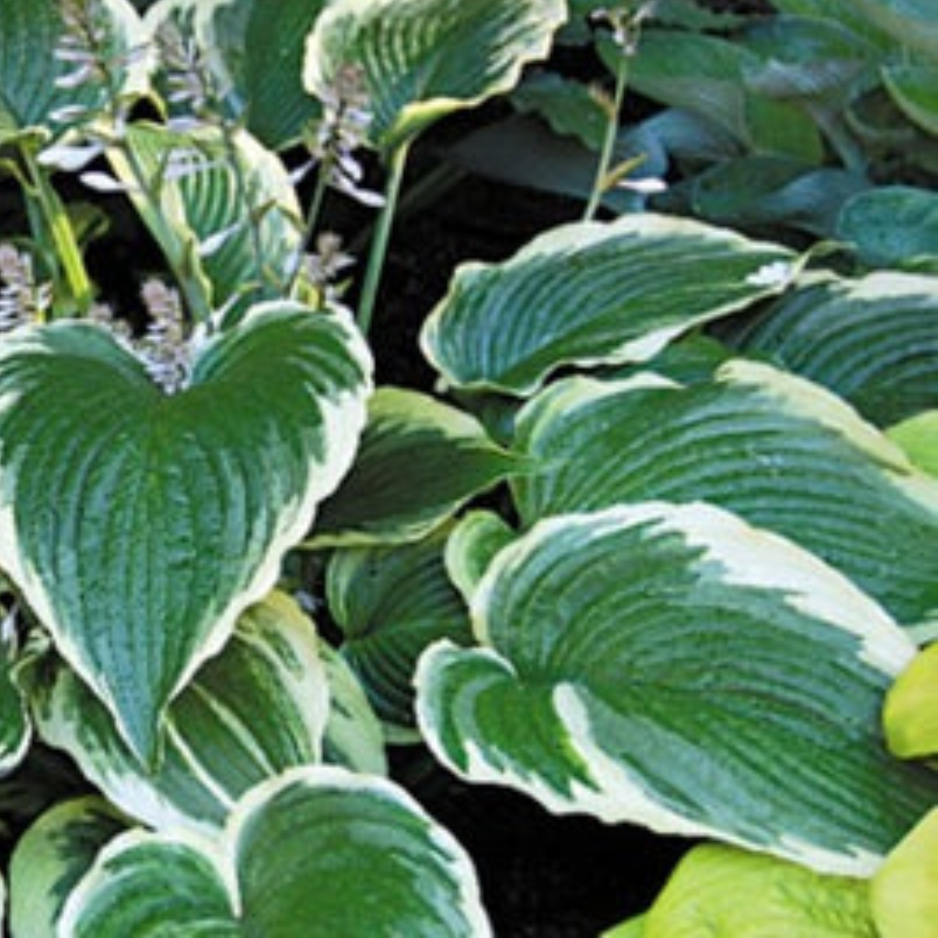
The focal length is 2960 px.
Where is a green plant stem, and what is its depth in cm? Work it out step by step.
Position in the image: (383, 236)
Edges: (362, 330), (404, 141)
Span in pixels = sqrt((404 - 362)**2 + (330 - 141)**2) = 194 px
True span ~ 12.5 cm
Depth = focal length * true span / span in pixels = 2960 * 12.5 / 194 = 190.7 cm
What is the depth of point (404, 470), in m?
1.734
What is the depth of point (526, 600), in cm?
163.7
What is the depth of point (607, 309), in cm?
181.6
